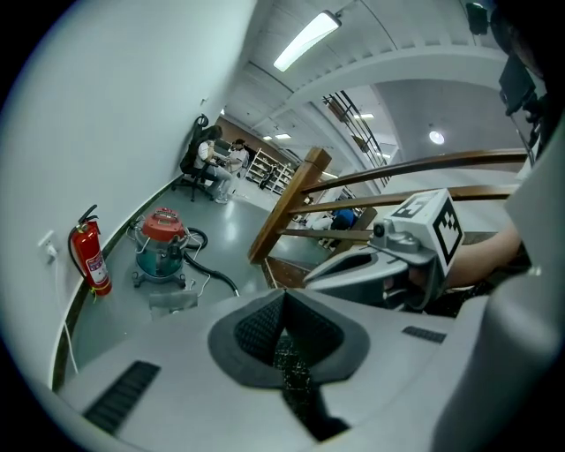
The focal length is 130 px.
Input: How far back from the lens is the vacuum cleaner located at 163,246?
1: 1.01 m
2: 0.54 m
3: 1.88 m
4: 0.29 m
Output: 2
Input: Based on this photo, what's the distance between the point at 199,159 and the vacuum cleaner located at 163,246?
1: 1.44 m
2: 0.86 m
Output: 1
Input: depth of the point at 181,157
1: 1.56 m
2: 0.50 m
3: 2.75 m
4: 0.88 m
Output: 1
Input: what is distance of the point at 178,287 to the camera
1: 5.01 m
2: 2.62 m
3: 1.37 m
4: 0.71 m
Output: 4
